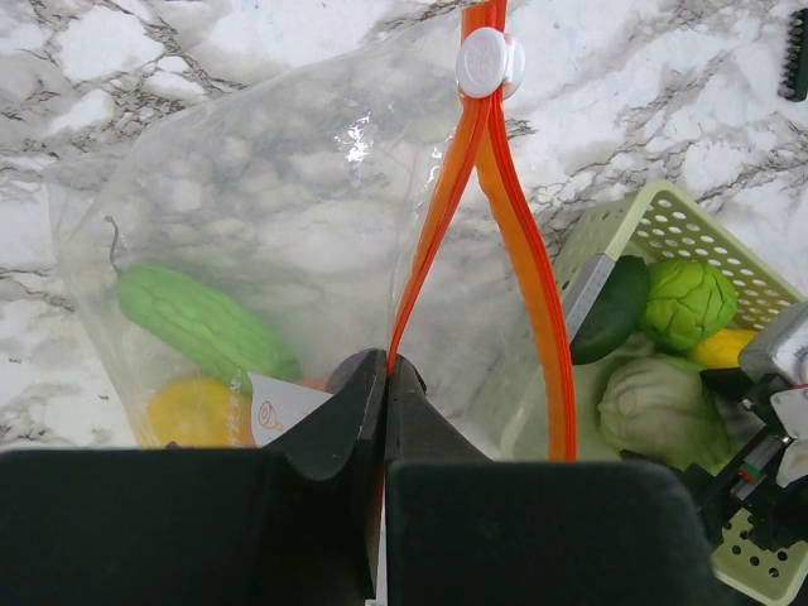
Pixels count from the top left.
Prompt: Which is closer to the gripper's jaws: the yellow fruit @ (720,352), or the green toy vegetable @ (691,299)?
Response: the green toy vegetable

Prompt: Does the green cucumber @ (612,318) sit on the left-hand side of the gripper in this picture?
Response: no

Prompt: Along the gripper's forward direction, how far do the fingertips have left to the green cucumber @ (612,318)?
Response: 13.4 centimetres

